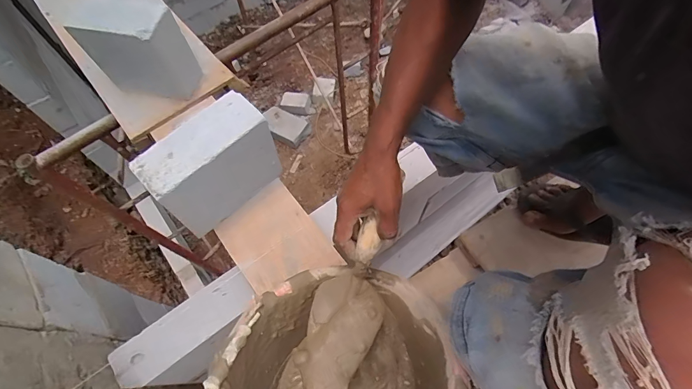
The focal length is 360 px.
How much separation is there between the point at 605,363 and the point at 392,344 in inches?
14.90

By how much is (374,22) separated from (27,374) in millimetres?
1445

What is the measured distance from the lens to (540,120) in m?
0.419

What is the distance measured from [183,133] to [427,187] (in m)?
0.726

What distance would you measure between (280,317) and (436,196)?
81.2 cm

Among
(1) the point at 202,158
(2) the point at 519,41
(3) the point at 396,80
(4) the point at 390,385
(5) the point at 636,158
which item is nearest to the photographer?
(5) the point at 636,158

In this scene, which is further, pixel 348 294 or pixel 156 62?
pixel 156 62

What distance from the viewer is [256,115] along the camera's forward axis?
72.3 centimetres

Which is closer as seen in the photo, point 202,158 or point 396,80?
point 396,80

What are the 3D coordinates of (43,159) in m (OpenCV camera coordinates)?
(-0.876, -0.102, 1.049)

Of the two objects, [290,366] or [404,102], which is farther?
[290,366]

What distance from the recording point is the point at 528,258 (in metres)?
0.632

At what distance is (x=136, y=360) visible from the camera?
29.52 inches

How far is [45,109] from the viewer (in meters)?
2.114

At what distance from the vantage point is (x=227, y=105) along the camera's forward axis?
0.701 meters

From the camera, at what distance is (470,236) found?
0.693 meters

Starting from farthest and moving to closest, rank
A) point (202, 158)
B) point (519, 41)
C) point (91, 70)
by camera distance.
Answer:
point (91, 70) → point (202, 158) → point (519, 41)

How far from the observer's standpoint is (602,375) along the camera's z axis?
18.5 cm

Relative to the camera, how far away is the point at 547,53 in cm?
44.9

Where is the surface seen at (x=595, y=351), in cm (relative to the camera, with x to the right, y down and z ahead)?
(13.1, 8.2, 19.0)

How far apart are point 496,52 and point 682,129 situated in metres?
0.273

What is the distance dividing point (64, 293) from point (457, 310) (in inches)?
33.35

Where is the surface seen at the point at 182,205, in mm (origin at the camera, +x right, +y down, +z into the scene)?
(-306, 20, 677)
